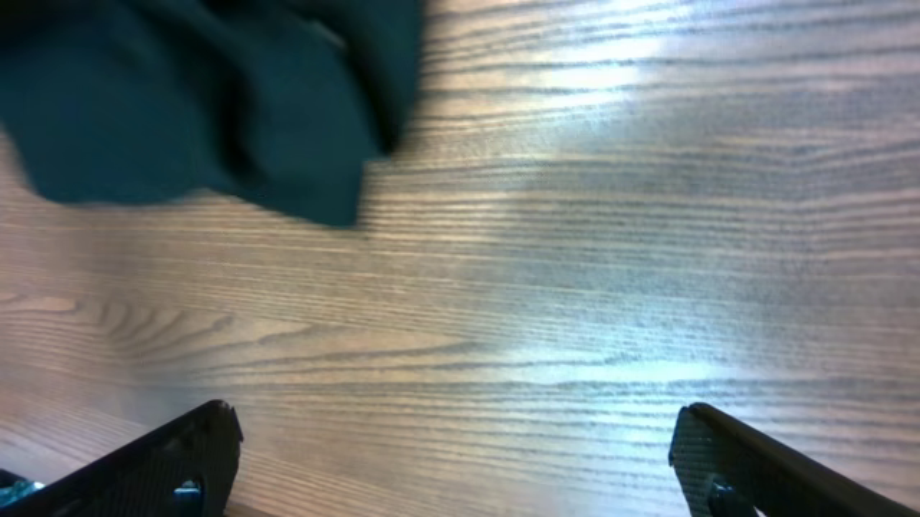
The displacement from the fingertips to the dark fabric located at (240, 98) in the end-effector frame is 10.8 centimeters left, 4.7 centimeters up and 17.1 centimeters forward.
